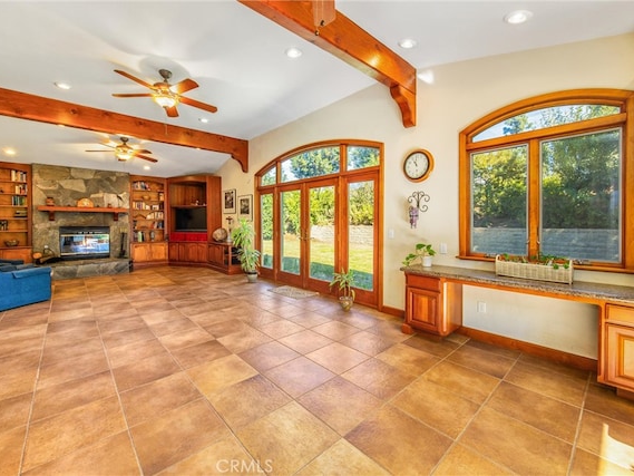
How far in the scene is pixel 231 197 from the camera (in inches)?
308

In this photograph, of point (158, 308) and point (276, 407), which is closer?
point (276, 407)

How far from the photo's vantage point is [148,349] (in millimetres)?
3011

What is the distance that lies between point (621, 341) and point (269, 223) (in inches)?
225

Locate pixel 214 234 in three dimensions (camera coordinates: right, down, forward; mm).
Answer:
(-2833, -97, 7864)

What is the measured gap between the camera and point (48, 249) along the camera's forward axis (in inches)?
276

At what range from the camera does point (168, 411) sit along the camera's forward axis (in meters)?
2.03

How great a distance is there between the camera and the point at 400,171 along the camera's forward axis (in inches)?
157

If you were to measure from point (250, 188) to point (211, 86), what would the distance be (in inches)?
122

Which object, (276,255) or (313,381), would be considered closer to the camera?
(313,381)

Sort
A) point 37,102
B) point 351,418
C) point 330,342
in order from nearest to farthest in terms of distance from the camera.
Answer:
point 351,418 → point 330,342 → point 37,102

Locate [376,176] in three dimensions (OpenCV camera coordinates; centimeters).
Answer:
(89, -93, 433)

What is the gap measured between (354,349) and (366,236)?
1.96 meters

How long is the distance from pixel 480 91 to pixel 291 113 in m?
3.20

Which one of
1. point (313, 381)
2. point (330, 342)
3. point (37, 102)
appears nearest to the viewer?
point (313, 381)

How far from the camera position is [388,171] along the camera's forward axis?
4.14 meters

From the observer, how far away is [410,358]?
9.34ft

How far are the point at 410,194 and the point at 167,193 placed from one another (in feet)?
25.6

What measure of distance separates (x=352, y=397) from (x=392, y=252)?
2340 mm

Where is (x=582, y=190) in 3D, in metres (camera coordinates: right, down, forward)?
(2.52, -0.46, 2.75)

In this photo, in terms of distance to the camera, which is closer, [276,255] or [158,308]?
[158,308]

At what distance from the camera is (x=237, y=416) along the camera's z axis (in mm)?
1989

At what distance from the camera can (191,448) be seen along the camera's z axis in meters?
1.70
